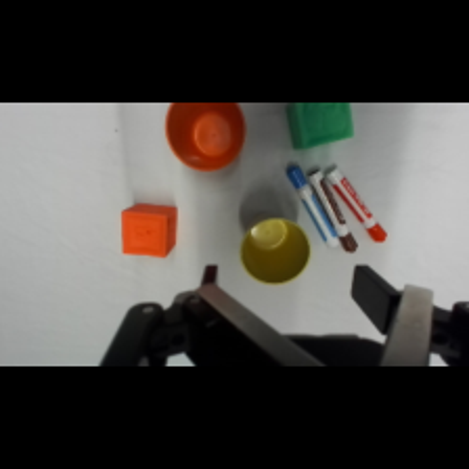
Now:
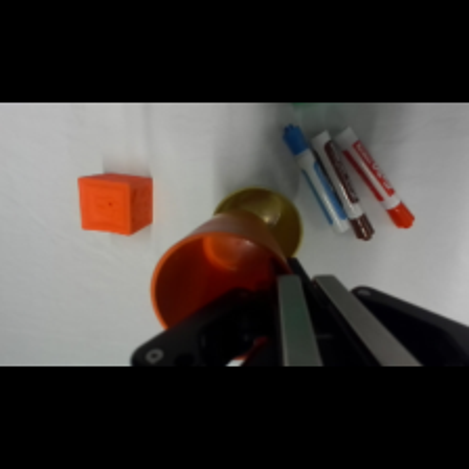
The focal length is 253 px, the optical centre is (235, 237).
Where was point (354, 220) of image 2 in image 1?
[343, 238]
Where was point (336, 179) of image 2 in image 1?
[328, 206]
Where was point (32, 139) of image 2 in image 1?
[68, 176]
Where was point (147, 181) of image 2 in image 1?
[173, 209]
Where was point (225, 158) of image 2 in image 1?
[239, 190]
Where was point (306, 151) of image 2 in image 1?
[306, 186]
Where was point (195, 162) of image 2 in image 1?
[215, 194]
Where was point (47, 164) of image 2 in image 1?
[81, 197]
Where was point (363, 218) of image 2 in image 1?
[349, 236]
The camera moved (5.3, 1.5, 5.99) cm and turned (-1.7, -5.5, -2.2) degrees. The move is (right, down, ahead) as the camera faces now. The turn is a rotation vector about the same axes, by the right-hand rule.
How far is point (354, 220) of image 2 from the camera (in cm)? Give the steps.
Match in image 1: (343, 238)
Lens distortion: small
With the camera's turn undone = (343, 238) rotated by (1.7, 5.5, 2.2) degrees = (373, 235)
Shift in x = 373 - 354 = 19 px
Pixels from centre = 373 - 235 = 138 px
Depth = (focal length · move right - pixels from centre · move ahead) / shift = (253 · 5.3 - 138 · 5.99) / 19 = (1340.9 - 826.62) / 19 = 514.28 / 19 = 27.1 cm
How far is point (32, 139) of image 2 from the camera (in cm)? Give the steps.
Match in image 1: (68, 176)
Lens distortion: small
With the camera's turn undone = (68, 176) rotated by (1.7, 5.5, 2.2) degrees = (102, 166)
Shift in x = 102 - 32 = 70 px
Pixels from centre = 102 - 235 = -133 px
Depth = (focal length · move right - pixels from centre · move ahead) / shift = (253 · 5.3 - (-133) · 5.99) / 70 = (1340.9 - (-796.67)) / 70 = 2137.57 / 70 = 30.5 cm
